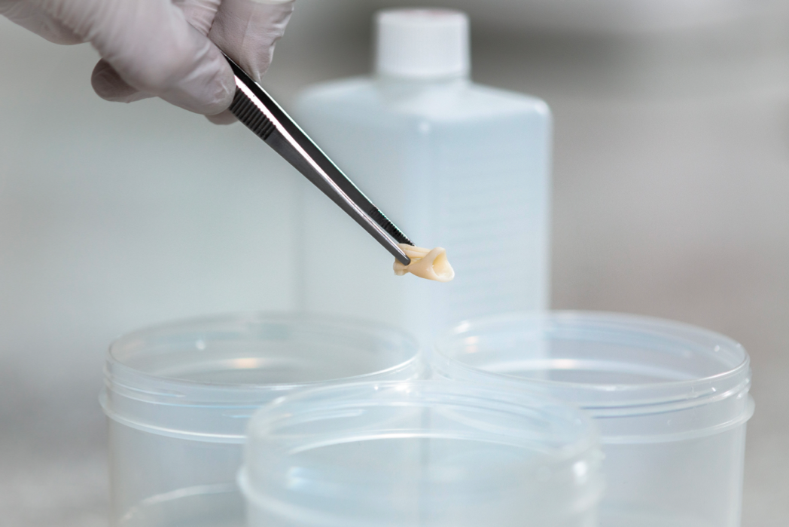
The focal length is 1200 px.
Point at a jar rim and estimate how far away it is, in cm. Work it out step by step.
Position in the image: (260, 318)
Opposite edges: (107, 356), (414, 340)
Apparent size = √((414 - 107)² + (356 - 340)²) = 307 px
True size ≈ 9.3 cm
Distance from the camera = focal length · true size / apparent size = 1200 · 9.3 / 307 = 36.4 cm
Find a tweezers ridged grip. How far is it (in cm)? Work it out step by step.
Position in the image: (251, 115)
Opposite edges: (233, 96), (269, 135)
Apparent size = √((269 - 233)² + (135 - 96)²) = 53 px
True size ≈ 1.5 cm
Distance from the camera = focal length · true size / apparent size = 1200 · 1.5 / 53 = 34.0 cm
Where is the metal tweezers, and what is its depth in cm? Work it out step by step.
Position in the image: (310, 160)
Opposite edges: (225, 56), (409, 259)
Apparent size = √((409 - 225)² + (259 - 56)²) = 274 px
True size ≈ 7.6 cm
Distance from the camera = focal length · true size / apparent size = 1200 · 7.6 / 274 = 33.3 cm
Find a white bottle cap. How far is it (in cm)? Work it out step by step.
Position in the image: (422, 44)
Opposite edges: (378, 42), (467, 45)
Apparent size = √((467 - 378)² + (45 - 42)²) = 89 px
True size ≈ 3.4 cm
Distance from the camera = focal length · true size / apparent size = 1200 · 3.4 / 89 = 45.8 cm
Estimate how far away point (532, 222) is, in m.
0.459
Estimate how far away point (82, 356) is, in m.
0.591
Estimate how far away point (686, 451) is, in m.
0.320
